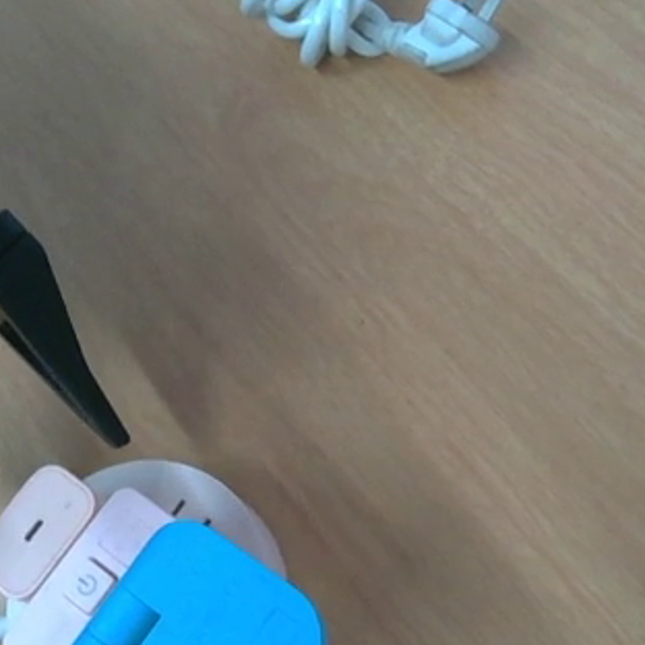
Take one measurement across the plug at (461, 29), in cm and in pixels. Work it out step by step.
Physical size ≈ 3.3 cm
Endpoints: (431, 1), (487, 53)
Apparent size = √((487 - 431)² + (53 - 1)²) = 76 px
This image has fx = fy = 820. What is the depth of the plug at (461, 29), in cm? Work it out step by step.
Distance = focal length · physical size / apparent size = 820 · 3.3 / 76 = 35.6 cm
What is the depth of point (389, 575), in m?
0.300
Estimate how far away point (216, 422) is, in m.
0.338
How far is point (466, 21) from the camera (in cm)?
34.1
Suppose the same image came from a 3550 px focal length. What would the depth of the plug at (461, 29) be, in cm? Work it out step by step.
Distance = focal length · physical size / apparent size = 3550 · 3.3 / 76 = 154.1 cm
